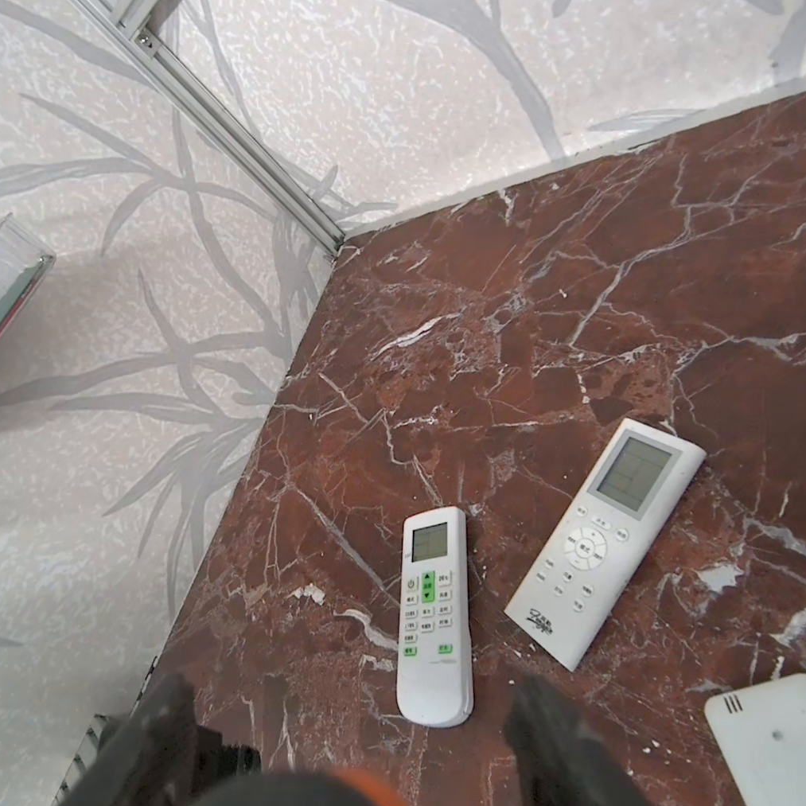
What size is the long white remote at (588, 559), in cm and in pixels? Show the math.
True size ≈ 15.3 cm
Edges: (538, 641), (667, 433)
Apparent size = √((667 - 538)² + (641 - 433)²) = 245 px
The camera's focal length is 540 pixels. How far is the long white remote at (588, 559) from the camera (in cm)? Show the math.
Depth = focal length · true size / apparent size = 540 · 15.3 / 245 = 33.7 cm
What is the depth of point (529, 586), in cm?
36.7
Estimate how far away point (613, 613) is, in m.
0.340
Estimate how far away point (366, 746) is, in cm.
41.2
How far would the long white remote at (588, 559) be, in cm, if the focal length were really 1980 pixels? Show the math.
Depth = focal length · true size / apparent size = 1980 · 15.3 / 245 = 123.6 cm
